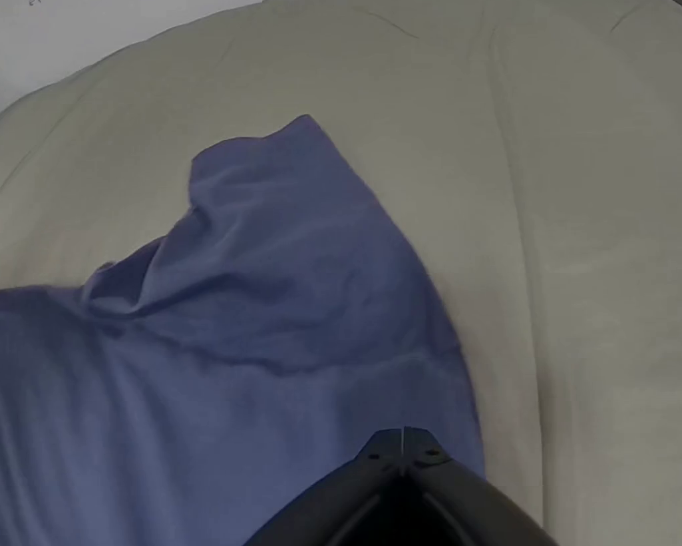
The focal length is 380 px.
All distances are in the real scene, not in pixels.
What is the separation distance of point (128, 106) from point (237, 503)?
17.72 inches

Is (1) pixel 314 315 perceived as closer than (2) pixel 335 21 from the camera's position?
Yes

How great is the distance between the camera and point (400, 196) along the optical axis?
8.38 inches

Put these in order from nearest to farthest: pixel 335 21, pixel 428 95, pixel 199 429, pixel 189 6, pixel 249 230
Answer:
pixel 199 429 < pixel 249 230 < pixel 428 95 < pixel 335 21 < pixel 189 6

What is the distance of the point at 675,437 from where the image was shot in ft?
0.355

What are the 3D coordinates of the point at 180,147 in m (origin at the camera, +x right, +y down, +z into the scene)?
(-0.140, -0.105, 0.297)

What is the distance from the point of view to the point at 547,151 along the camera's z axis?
212 millimetres

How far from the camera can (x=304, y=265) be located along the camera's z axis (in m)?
0.183

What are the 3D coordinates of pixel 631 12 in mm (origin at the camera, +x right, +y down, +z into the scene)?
(425, -410, 366)

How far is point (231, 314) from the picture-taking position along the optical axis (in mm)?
182

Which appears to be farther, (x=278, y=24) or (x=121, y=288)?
(x=278, y=24)

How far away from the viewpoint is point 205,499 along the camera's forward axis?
0.140 metres

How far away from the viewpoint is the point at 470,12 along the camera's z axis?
0.389 meters

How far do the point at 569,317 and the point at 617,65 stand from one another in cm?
30.3

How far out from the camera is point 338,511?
0.069 metres

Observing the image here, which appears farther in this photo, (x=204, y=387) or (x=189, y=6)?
(x=189, y=6)

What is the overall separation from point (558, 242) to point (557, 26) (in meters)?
0.349

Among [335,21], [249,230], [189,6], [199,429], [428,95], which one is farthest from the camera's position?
[189,6]

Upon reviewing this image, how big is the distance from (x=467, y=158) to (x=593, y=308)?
0.397 feet

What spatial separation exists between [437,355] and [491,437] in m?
0.041

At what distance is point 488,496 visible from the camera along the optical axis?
67 millimetres

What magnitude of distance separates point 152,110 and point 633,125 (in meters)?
0.463

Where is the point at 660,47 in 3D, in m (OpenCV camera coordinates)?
(0.370, -0.279, 0.286)
